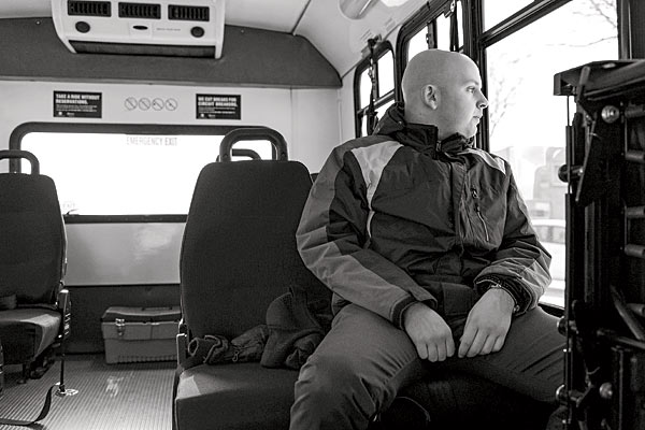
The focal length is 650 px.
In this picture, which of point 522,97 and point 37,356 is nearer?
point 522,97

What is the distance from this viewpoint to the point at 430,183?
1972mm

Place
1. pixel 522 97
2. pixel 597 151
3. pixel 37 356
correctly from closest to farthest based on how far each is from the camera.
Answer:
pixel 597 151
pixel 522 97
pixel 37 356

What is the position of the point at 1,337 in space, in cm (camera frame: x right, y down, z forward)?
(-163, 62, 329)

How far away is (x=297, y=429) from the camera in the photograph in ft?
4.96

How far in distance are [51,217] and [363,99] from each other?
2422mm

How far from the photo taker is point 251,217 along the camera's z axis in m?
2.38

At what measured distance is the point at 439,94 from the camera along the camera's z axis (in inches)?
83.0

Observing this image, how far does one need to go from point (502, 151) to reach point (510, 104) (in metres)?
0.21

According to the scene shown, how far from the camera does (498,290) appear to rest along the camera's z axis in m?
1.80

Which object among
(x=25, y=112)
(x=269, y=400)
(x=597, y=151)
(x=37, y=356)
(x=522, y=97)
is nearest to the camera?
(x=597, y=151)

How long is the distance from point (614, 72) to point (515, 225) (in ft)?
3.59

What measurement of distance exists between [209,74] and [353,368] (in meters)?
4.21

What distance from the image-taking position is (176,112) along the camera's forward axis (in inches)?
210

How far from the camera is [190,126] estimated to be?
5.35m

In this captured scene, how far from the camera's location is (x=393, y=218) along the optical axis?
6.49ft

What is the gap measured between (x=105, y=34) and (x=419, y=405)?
409 centimetres

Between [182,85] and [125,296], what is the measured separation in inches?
70.2

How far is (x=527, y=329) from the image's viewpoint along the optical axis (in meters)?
1.79

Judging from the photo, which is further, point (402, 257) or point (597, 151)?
point (402, 257)

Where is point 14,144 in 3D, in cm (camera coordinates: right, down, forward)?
(-241, -55, 506)

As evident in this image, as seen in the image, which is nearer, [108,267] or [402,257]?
[402,257]

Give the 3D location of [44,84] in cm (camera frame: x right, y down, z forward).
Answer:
(-223, -105, 517)
